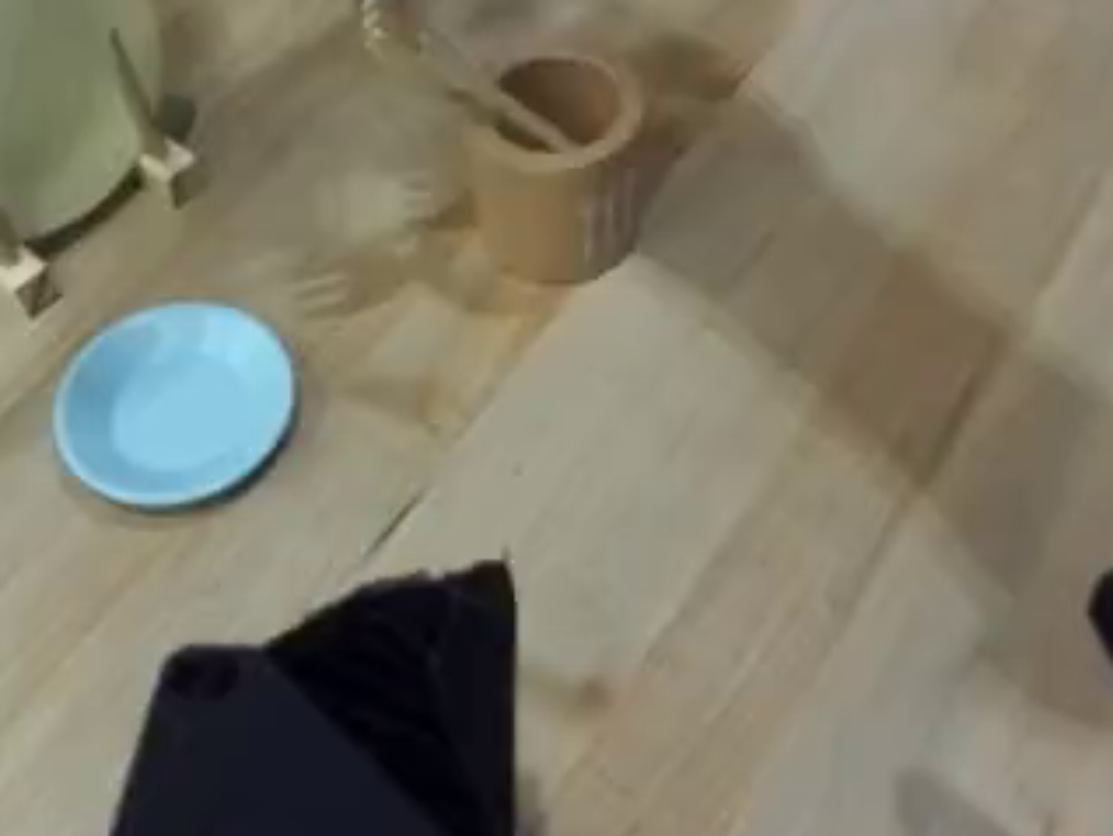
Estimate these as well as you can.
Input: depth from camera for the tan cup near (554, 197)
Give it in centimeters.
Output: around 42.3 cm
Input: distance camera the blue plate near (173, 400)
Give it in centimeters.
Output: around 43.0 cm
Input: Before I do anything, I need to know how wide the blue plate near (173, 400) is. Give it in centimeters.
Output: around 7.8 cm
